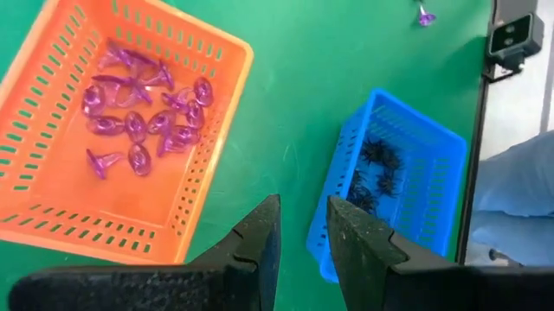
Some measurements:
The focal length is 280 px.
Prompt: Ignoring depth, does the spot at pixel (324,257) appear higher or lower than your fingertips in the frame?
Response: lower

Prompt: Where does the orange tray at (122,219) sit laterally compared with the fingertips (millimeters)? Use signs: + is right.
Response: -122

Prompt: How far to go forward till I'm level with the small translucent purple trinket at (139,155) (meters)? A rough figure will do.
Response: 0.10

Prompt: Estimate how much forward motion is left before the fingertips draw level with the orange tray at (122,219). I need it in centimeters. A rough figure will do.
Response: 7

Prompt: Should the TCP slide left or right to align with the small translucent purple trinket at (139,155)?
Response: left

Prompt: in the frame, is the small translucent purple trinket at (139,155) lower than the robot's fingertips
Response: no

